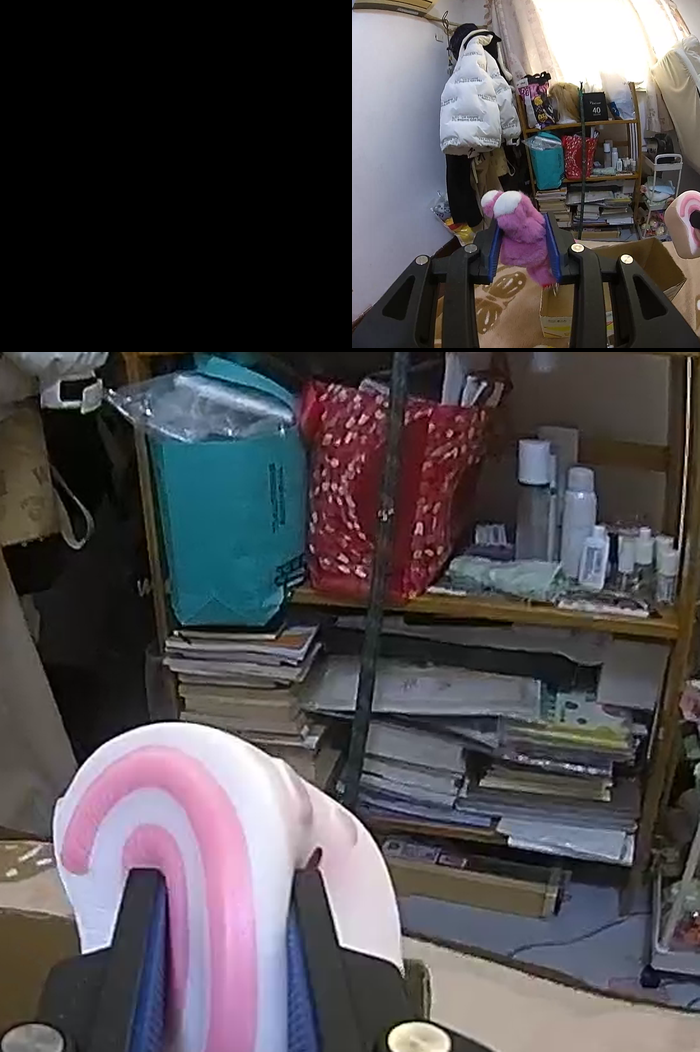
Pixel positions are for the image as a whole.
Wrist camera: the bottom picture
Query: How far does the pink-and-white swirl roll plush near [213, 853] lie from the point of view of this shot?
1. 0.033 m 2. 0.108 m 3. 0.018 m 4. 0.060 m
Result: 2
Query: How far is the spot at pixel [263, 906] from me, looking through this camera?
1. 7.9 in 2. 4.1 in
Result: 2
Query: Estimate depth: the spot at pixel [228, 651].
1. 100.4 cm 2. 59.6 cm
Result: 1
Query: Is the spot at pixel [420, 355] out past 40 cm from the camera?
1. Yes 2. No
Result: 1
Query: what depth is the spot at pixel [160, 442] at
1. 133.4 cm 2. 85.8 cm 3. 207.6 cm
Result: 2
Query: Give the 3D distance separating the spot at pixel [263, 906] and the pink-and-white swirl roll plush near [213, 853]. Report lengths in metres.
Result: 0.011 m
